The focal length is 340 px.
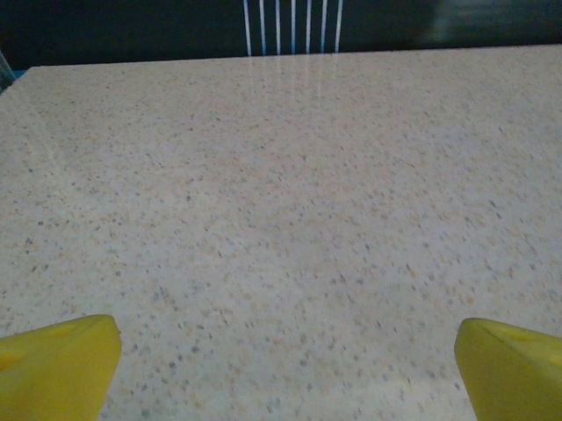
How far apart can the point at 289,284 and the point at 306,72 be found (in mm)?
281

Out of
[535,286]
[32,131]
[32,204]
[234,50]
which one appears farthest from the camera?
[234,50]

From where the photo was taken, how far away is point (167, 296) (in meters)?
0.19

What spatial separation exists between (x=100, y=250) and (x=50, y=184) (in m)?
0.09

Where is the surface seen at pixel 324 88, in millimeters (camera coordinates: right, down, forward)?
(46, -129, 360)

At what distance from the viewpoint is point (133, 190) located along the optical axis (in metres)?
0.25

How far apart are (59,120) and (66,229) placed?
0.16 meters

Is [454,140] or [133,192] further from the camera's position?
[454,140]

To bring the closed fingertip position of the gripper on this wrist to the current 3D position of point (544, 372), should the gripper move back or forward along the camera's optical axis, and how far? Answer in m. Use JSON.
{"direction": "back", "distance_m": 0.030}

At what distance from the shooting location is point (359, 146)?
28.6 cm

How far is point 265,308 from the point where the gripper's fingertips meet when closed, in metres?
0.09

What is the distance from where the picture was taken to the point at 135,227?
227 millimetres

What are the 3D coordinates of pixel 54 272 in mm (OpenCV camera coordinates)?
(-136, 37, 203)

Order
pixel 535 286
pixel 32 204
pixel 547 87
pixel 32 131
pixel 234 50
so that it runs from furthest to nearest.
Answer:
1. pixel 234 50
2. pixel 547 87
3. pixel 32 131
4. pixel 32 204
5. pixel 535 286

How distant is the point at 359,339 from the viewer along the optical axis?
0.558ft

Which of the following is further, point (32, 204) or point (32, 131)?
point (32, 131)

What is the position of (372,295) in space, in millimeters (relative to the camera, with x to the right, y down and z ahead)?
(50, 47, 187)

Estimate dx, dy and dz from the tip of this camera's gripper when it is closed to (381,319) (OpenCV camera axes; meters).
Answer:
(0.051, 0.023, 0.084)

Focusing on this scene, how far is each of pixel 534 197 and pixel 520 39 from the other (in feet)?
1.08

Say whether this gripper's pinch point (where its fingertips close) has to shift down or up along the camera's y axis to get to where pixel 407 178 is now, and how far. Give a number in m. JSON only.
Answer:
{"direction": "up", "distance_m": 0.058}

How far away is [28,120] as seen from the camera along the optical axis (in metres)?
0.33

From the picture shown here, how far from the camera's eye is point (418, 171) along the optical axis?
261 mm

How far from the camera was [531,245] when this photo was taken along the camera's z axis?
20.8 cm

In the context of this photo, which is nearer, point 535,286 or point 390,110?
point 535,286

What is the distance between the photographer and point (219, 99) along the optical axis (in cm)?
34.9

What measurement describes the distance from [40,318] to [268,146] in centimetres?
19.4

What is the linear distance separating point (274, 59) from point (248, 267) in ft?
1.01
